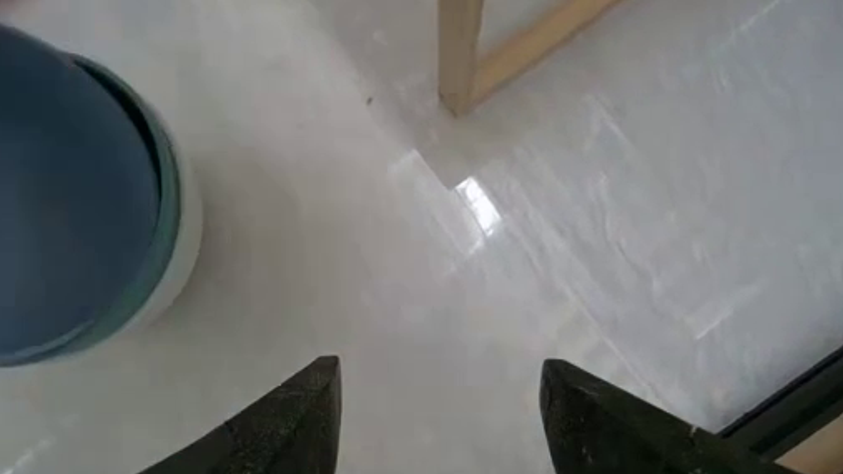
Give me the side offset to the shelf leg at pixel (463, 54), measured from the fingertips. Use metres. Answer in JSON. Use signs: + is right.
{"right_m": 0.022}
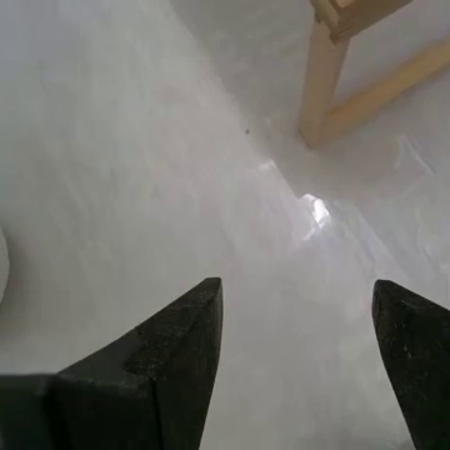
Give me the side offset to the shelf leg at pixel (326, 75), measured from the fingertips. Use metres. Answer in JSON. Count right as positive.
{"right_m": 0.027}
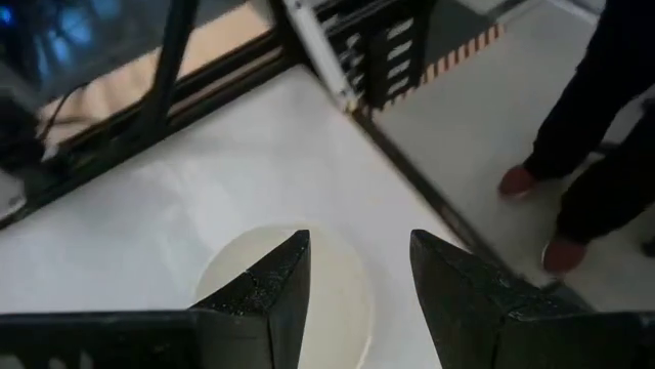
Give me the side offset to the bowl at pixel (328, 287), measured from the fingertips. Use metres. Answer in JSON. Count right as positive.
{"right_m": -0.013}
